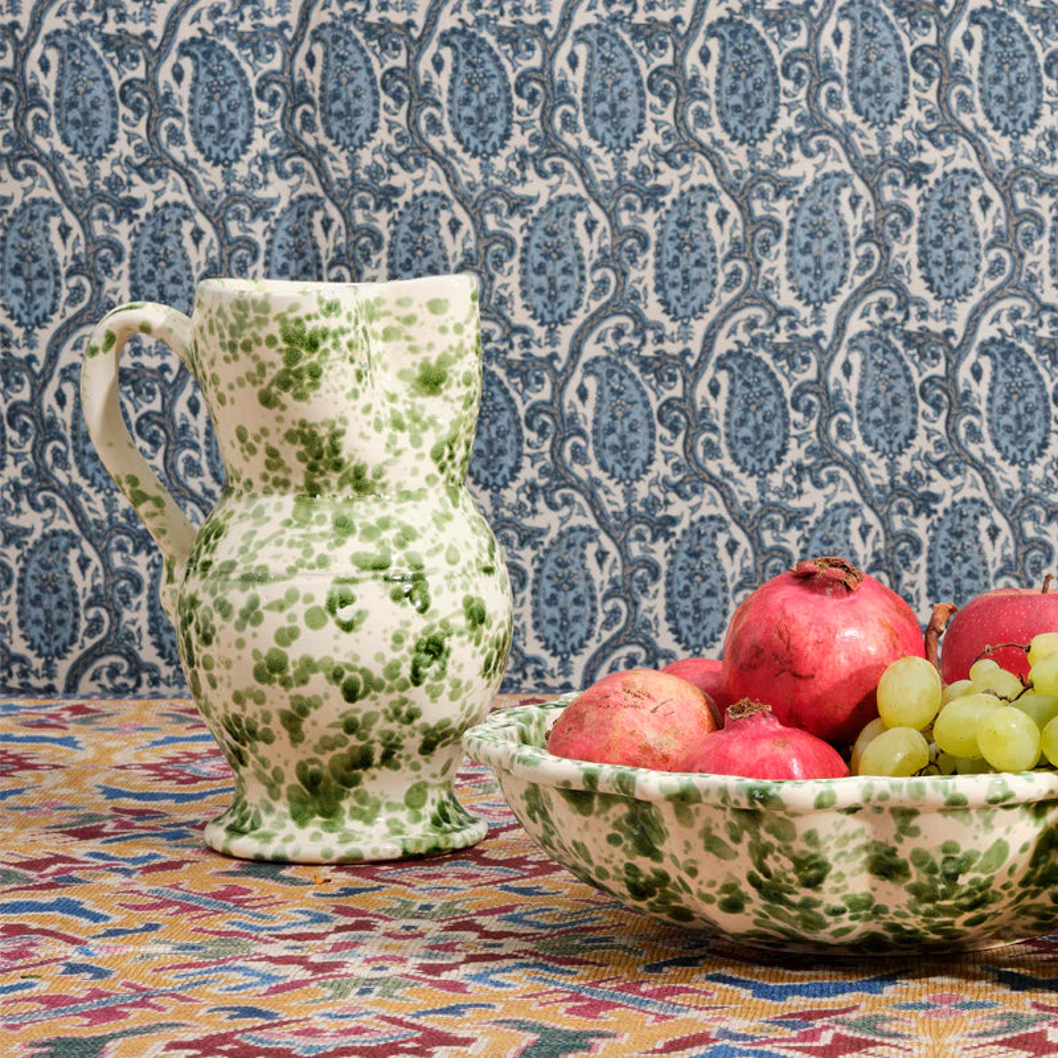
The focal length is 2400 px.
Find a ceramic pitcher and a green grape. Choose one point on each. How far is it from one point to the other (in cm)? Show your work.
Ceramic pitcher: at (327, 554), depth: about 104.4 cm
Green grape: at (894, 753), depth: about 83.3 cm
Difference in the image plane: about 22.4 cm
Depth difference = 104.4 - 83.3 = 21.1 cm
Distance = sqrt(difference in the image plane^2 + depth difference^2) = sqrt(22.4^2 + 21.1^2) = 30.8 cm
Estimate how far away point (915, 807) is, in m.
0.800
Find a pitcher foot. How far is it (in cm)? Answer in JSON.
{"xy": [345, 833], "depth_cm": 106.3}
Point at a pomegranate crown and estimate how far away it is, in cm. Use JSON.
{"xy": [829, 571], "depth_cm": 89.2}
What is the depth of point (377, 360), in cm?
106.1
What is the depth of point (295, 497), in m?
1.066
